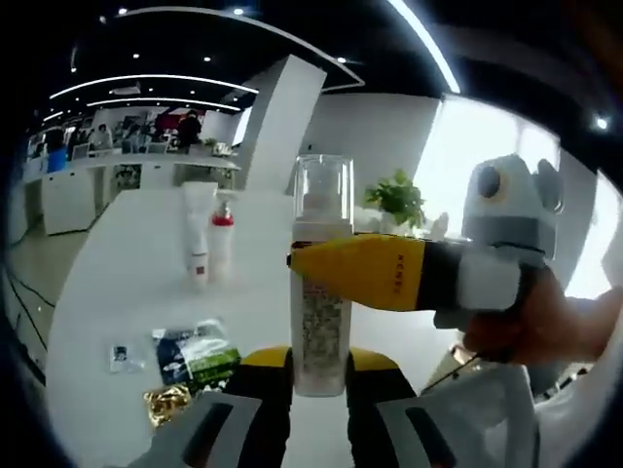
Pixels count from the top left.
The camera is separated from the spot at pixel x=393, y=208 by 109.0 cm.
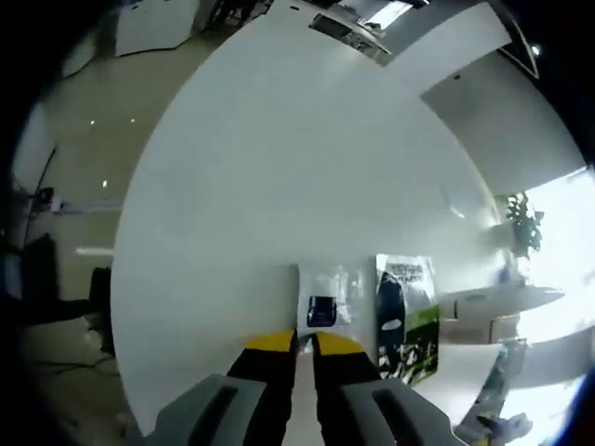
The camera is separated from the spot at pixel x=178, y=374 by 8.2 cm.
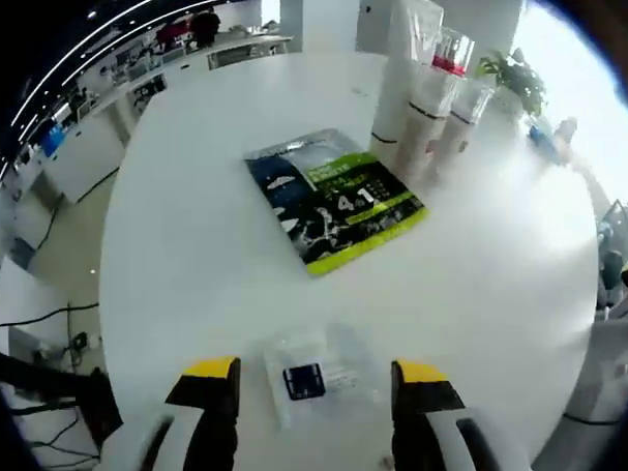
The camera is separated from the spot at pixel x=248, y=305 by 13.6 cm.
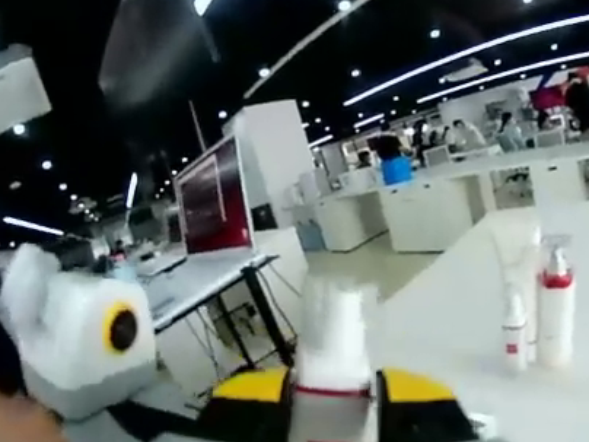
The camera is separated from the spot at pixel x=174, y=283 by 60.4 cm.
